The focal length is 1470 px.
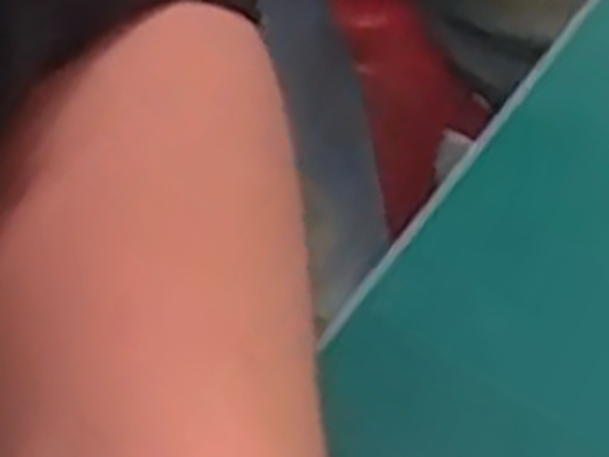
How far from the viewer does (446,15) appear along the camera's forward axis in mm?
1026

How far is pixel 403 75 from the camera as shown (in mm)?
1035

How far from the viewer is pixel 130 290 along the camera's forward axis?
32.7 centimetres

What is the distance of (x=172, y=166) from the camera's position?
0.352 m

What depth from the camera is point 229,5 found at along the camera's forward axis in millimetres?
392

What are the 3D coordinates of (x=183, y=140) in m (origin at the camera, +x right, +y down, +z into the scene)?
(-0.029, -0.021, 0.360)

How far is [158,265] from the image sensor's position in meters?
0.332

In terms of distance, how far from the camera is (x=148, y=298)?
325 mm

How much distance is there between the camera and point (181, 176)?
1.150ft

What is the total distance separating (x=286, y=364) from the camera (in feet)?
1.083
